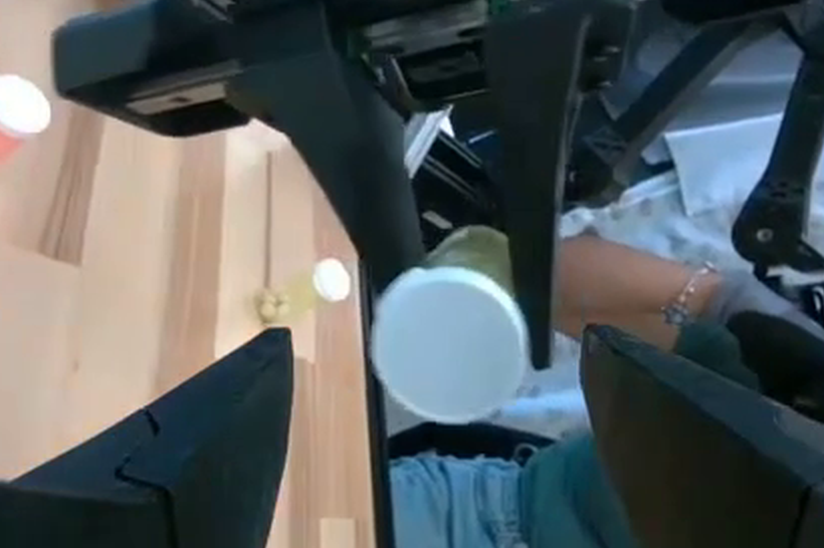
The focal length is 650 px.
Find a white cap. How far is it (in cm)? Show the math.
Location: (449, 328)
Endpoints: (370, 345), (527, 345)
Size in the image = 527 - 370 = 157 px
Real size: about 2.7 cm
Depth = focal length * real size / size in the image = 650 * 2.7 / 157 = 11.2 cm
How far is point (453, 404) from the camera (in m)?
0.112
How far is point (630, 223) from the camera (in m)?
2.338
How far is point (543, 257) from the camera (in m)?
0.138
